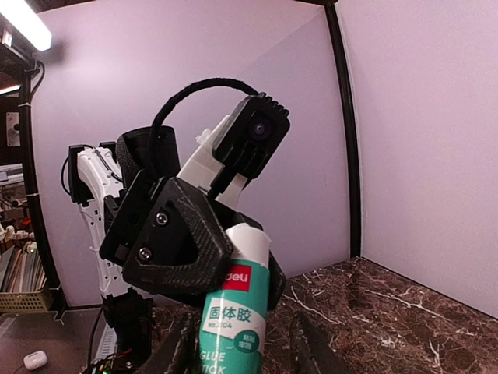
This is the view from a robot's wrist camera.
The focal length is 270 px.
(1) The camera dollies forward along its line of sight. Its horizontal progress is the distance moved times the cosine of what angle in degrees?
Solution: 7°.
